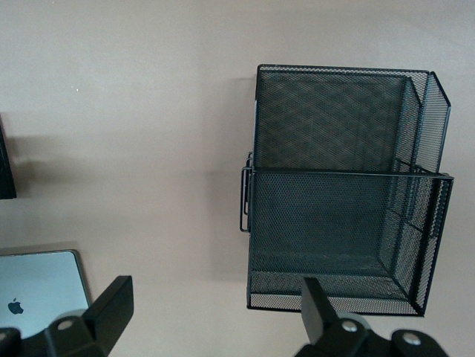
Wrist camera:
The basket near column 345, row 193 lies at roughly 50.6 cm from the camera.
To line up with the basket near column 345, row 193, the gripper must shift right.
